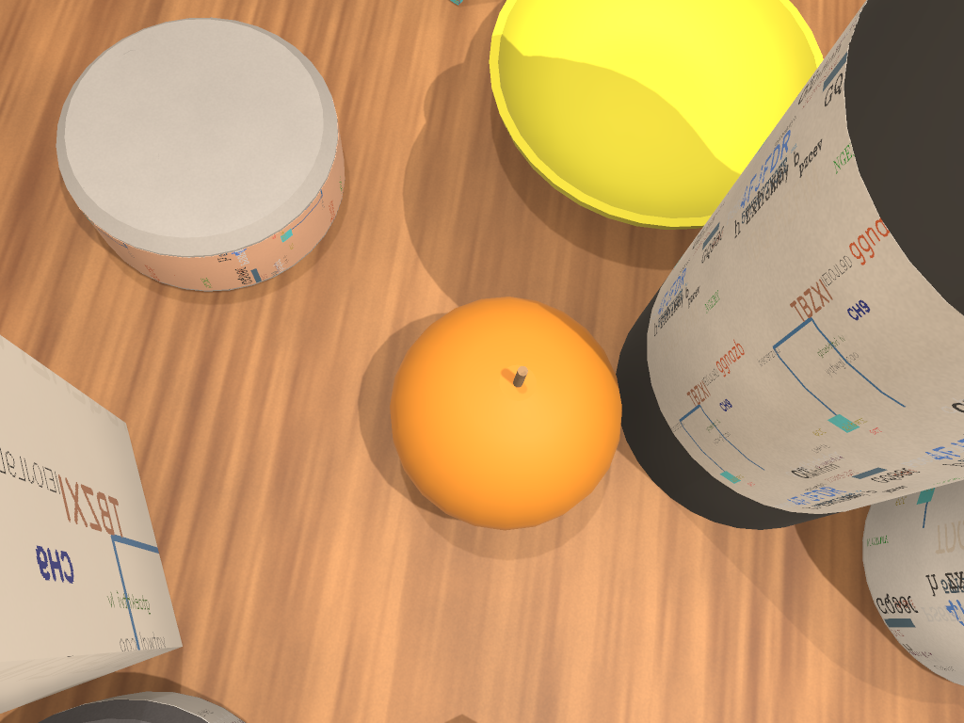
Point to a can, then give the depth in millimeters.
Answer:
(203,152), 251 millimeters

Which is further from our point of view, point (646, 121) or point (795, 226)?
point (646, 121)

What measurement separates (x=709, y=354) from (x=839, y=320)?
0.167ft

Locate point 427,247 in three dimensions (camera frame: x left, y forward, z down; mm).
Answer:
(19, 285, -39)

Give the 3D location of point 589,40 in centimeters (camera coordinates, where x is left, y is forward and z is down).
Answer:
(-4.0, 31.0, -12.0)

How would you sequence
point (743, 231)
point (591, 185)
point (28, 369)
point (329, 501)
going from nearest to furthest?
1. point (743, 231)
2. point (28, 369)
3. point (329, 501)
4. point (591, 185)

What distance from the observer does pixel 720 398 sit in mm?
194

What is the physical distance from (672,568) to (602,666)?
0.04 m

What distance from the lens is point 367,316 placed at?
27.6cm

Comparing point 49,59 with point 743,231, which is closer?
point 743,231

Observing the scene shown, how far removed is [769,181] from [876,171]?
36mm

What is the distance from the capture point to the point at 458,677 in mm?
244

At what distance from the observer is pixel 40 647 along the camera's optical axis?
0.494 feet

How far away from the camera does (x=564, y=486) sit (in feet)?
0.70

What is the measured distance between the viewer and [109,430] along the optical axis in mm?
238

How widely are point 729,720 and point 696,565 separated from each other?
0.04m

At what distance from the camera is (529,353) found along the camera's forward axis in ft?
0.70

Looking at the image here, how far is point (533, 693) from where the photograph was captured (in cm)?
24.4
